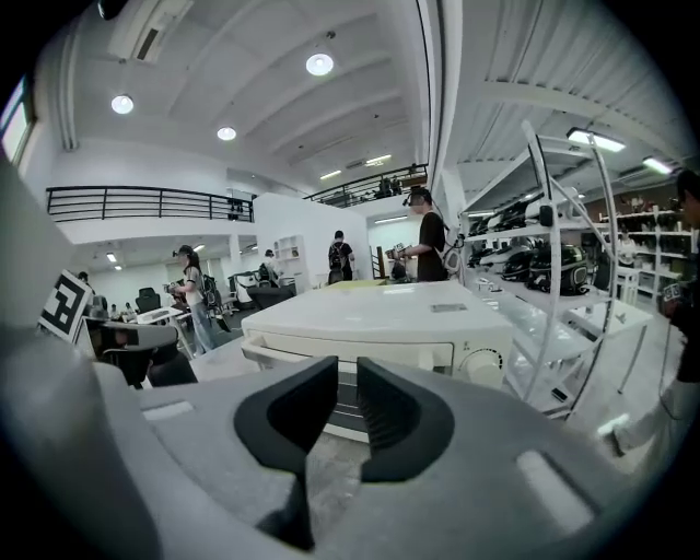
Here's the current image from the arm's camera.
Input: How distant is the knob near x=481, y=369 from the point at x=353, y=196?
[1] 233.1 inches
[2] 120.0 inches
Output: [1] 233.1 inches
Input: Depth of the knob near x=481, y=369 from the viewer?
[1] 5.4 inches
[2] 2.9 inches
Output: [1] 5.4 inches
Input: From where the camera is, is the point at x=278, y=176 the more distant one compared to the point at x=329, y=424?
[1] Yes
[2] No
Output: [1] Yes
